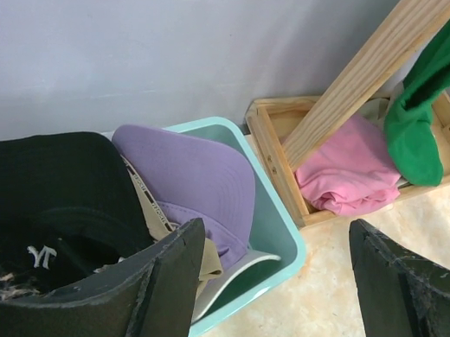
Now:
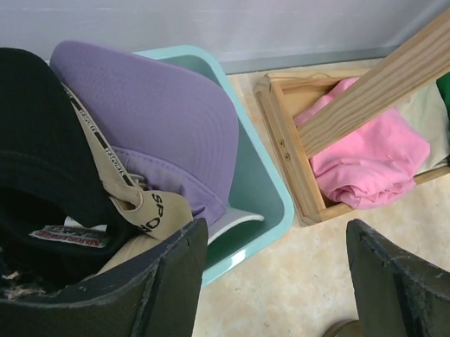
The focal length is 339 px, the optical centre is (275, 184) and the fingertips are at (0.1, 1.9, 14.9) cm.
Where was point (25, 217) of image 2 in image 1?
[93, 259]
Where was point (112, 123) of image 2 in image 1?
[157, 183]
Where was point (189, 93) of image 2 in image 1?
[215, 158]
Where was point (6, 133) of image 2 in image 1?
[80, 193]
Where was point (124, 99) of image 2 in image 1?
[166, 165]
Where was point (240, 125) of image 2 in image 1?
[255, 179]
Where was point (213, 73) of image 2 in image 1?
[234, 137]
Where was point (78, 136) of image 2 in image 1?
[131, 194]
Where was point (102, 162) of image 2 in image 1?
[149, 214]
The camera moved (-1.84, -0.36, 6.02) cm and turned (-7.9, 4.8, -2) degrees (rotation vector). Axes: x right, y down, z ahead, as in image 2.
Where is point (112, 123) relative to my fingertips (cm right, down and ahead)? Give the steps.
Match in image 1: (157, 183)
Lens distortion: small
Corrected for the turn = (157, 183) rotated by (7.9, -4.8, 2) degrees = (124, 130)
Parallax in x = 124 - 112 = 12 px
Pixels from centre = 124 - 275 = -151 px
Depth = (focal length * move right - pixels from centre * move ahead) / parallax = (339 * (-1.84) - (-151) * 6.02) / 12 = (-623.76 - (-909.02)) / 12 = 285.26 / 12 = 23.8 cm
Right of the camera = (x - centre x) * depth / focal length = (112 - 275) * 23.8 / 339 = -11.4 cm
Down from the camera = (y - centre y) * depth / focal length = (123 - 184) * 23.8 / 339 = -4.3 cm
Offset = (right, down, depth) - fingertips = (-11.4, -4.3, 23.8) - (0.1, 1.9, 14.9) = (-11.5, -6.2, 8.9) cm
Would closing now pinch that exact spot? no
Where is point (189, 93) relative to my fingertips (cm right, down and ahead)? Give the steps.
Match in image 1: (215, 158)
Lens distortion: small, but there's too little parallax to triangulate reliably
Depth by eye ~ 24.4 cm
Right of the camera = (x - centre x) * depth / focal length = (189 - 275) * 24.4 / 339 = -6.2 cm
Down from the camera = (y - centre y) * depth / focal length = (93 - 184) * 24.4 / 339 = -6.5 cm
Offset = (right, down, depth) - fingertips = (-6.2, -6.5, 24.4) - (0.1, 1.9, 14.9) = (-6.3, -8.4, 9.5) cm
Would closing now pinch that exact spot? no
